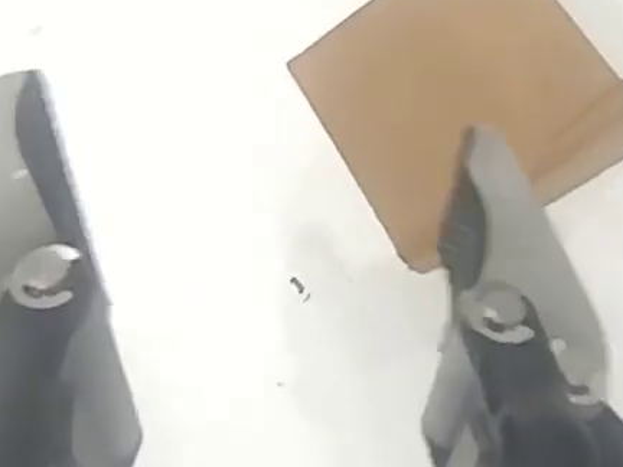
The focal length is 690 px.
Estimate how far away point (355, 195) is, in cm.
30.4
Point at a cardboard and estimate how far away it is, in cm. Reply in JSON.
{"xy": [467, 41], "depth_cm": 21.3}
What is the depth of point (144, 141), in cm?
35.1
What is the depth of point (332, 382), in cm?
29.4
